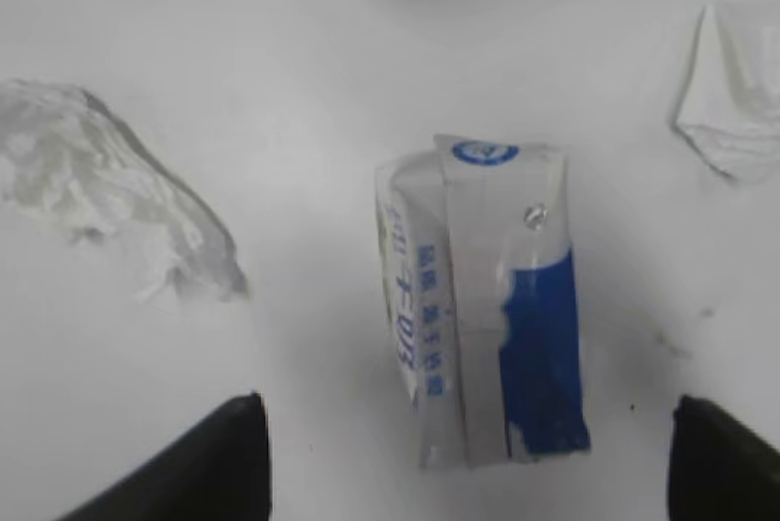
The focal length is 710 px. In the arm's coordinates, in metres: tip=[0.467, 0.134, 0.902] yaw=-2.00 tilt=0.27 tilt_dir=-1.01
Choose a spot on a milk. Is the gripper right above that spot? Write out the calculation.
Milk: at (484, 317)
Going straight down, the gripper lands at: (446, 392)
Offset right in the picture: about 0.009 m
Offset up in the picture: about 0.016 m
Picture right, in the arm's axes = (cos(yaw), sin(yaw)) = (cos(-2.00), sin(-2.00)) = (-0.416, -0.909)
Picture up, in the arm's axes = (-sin(yaw), cos(yaw)) = (0.909, -0.416)
Move = offset right * picture right + offset up * picture up = 0.009 * (-0.416, -0.909) + 0.016 * (0.909, -0.416) = (0.011, -0.015) m
Target = tip + move = (0.467, 0.134) + (0.011, -0.015) = (0.478, 0.119) m
Distance to move = sqrt(0.011^2 + (-0.015)^2) = 0.019 m
Lined up (within 0.02 m)? 0.019 < 0.02, so yes
